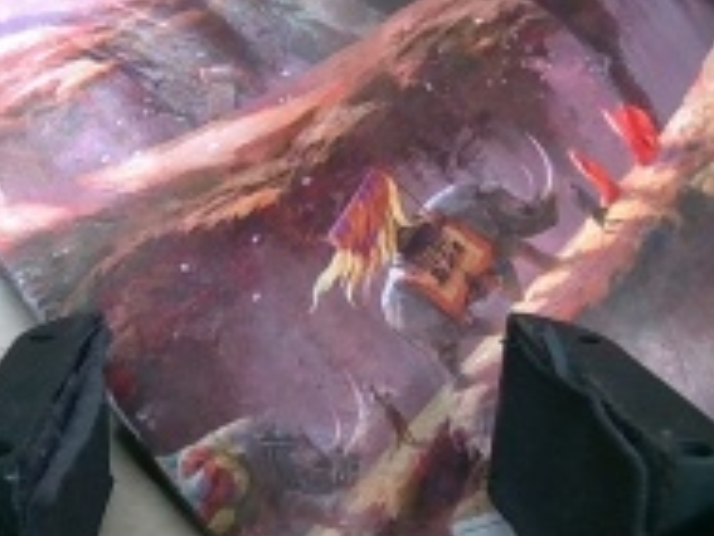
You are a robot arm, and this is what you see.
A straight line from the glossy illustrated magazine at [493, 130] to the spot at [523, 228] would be 0.7 inches long.
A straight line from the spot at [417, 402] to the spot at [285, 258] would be 1.1 inches long.
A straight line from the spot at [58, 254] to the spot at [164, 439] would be 1.2 inches long.
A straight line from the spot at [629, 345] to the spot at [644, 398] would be 1.5 inches long.
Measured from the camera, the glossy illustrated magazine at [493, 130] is 5.6 inches away.
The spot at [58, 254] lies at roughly 4.5 inches from the camera.
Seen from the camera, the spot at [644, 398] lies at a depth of 3.2 inches.
